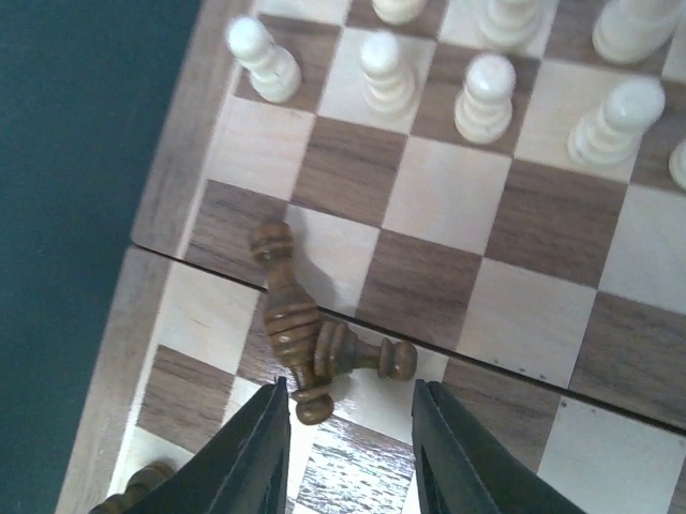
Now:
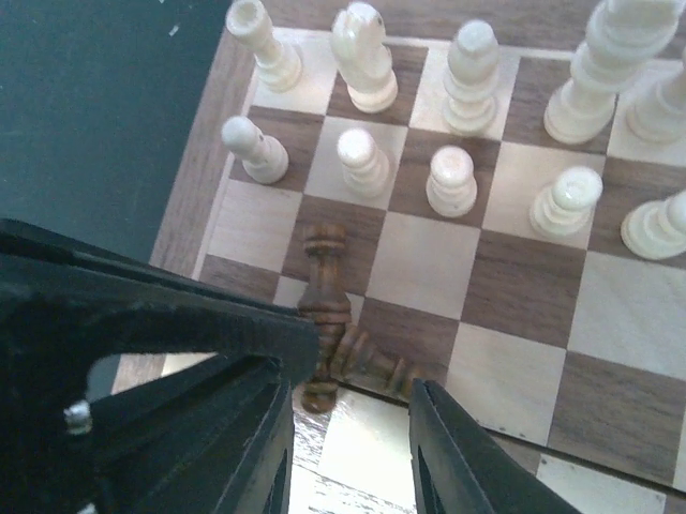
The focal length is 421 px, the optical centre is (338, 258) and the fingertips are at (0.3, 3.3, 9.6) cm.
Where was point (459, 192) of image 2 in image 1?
[494, 110]
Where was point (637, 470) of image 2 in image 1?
[661, 415]
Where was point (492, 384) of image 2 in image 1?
[514, 324]
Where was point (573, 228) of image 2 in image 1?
[618, 157]
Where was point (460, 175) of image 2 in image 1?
[499, 86]
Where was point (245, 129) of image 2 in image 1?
[255, 31]
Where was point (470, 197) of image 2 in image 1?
[503, 120]
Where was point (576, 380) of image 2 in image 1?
[605, 322]
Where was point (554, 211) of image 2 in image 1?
[601, 134]
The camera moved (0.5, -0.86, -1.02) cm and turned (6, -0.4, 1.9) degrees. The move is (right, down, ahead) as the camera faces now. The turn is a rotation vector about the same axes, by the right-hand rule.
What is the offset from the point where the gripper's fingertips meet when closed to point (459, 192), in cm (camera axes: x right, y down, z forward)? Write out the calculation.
Same point in image 1: (494, 110)
Lens distortion: small
With the camera's turn undone = (494, 110) rotated by (-6, 0.4, -1.9) degrees = (488, 153)
Shift in y = 153 − 192 = -39 px
Pixels from centre = 153 − 258 = -105 px
Depth = (focal length × move down − pixels from centre × move ahead) / shift = (421 × (-0.86) − (-105) × (-1.02)) / (-39) = (-362.06 − 107.1) / (-39) = -469.16 / (-39) = 12.0 cm
Right of the camera = (x − centre x) × depth / focal length = (459 − 338) × 12.0 / 421 = 3.4 cm
Down from the camera = (y − centre y) × depth / focal length = (192 − 258) × 12.0 / 421 = -1.9 cm
Offset = (right, down, depth) − fingertips = (3.4, -1.9, 12.0) − (0.3, 3.3, 9.6) = (3.1, -5.2, 2.4) cm
Is that point where the fingertips would close? no
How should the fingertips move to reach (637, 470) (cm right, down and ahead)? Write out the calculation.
Same point in image 1: (661, 415)
Lens distortion: small
With the camera's turn undone = (661, 415) rotated by (-6, 0.4, -1.9) degrees = (687, 457)
Shift in x = 687 − 637 = 50 px
Pixels from centre = 687 − 338 = 349 px
Depth = (focal length × move right − pixels from centre × move ahead) / shift = (421 × 0.5 − 349 × (-1.02)) / 50 = (210.5 − (-355.98)) / 50 = 566.48 / 50 = 11.3 cm
Right of the camera = (x − centre x) × depth / focal length = (637 − 338) × 11.3 / 421 = 8.0 cm
Down from the camera = (y − centre y) × depth / focal length = (470 − 258) × 11.3 / 421 = 5.7 cm
Offset = (right, down, depth) − fingertips = (8.0, 5.7, 11.3) − (0.3, 3.3, 9.6) = (7.7, 2.4, 1.7) cm
Is that point where the fingertips would close? no
